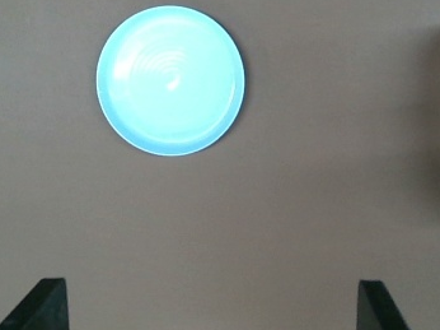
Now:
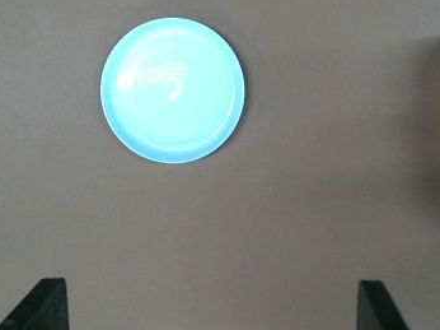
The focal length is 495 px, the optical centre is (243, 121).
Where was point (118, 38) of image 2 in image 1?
[114, 27]
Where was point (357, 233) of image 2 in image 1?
[360, 227]
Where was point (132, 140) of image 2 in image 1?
[129, 132]
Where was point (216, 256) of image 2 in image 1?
[215, 250]
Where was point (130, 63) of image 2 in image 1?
[126, 52]
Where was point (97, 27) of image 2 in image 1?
[92, 15]
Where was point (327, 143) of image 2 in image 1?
[329, 135]
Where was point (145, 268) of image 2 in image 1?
[143, 262]
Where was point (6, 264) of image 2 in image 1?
[2, 258]
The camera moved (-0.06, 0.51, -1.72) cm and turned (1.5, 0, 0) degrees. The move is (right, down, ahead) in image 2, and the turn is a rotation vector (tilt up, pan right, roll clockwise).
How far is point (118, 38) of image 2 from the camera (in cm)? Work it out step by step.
In image 1: (114, 27)
Lens distortion: small
With the camera's turn undone = (114, 27) rotated by (-1.5, 0, 0) degrees = (115, 40)
Shift in x = 115 - 118 = -3 px, too small to triangulate
Depth by eye ≈ 64.6 cm
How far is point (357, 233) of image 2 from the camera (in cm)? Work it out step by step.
In image 1: (360, 227)
Lens distortion: small
With the camera's turn undone = (360, 227) rotated by (-1.5, 0, 0) degrees = (361, 241)
Shift in y = 241 - 233 = 8 px, too small to triangulate
Depth by eye ≈ 65.0 cm
